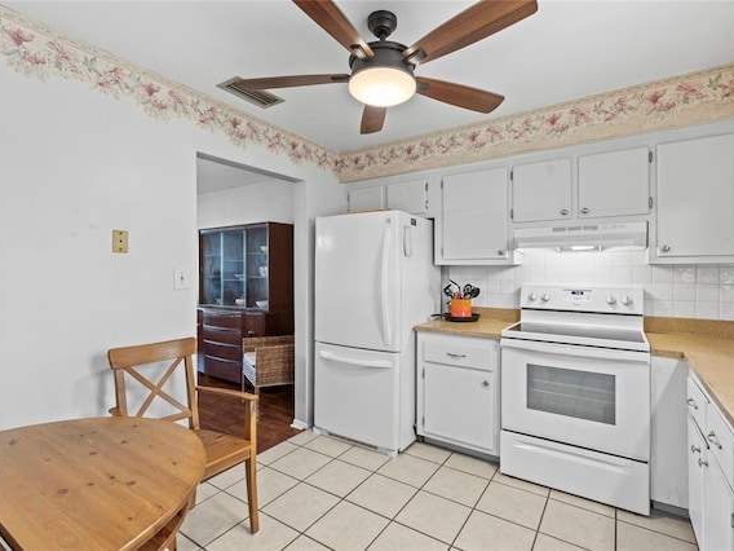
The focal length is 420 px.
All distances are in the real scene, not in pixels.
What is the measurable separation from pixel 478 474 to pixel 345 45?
2407mm

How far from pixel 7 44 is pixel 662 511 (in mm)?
3761

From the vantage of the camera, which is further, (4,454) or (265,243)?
(265,243)

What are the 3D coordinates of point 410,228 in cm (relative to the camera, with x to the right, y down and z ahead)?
(30, -33, 291)

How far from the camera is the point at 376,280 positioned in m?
2.84

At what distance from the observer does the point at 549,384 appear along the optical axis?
2379 millimetres

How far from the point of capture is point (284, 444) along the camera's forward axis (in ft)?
9.90

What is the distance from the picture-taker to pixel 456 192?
3.05m

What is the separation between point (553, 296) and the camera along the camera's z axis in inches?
109

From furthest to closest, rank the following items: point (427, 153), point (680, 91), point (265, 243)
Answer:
point (265, 243)
point (427, 153)
point (680, 91)

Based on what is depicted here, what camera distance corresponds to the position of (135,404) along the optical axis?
7.35 ft

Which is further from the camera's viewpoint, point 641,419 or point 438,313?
point 438,313

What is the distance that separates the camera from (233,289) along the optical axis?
4755mm

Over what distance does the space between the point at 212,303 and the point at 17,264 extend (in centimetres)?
320

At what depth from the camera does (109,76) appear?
83.5 inches

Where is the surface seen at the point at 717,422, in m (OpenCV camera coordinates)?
(1.24, 0.52, 1.45)

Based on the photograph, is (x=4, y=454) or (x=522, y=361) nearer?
(x=4, y=454)

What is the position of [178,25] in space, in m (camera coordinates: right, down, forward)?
(-0.82, -1.10, 1.88)

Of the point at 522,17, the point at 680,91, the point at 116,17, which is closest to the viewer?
the point at 522,17

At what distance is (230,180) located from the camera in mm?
4784

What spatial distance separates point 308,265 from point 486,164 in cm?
153

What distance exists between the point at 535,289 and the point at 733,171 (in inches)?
47.5

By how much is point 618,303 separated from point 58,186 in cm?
306
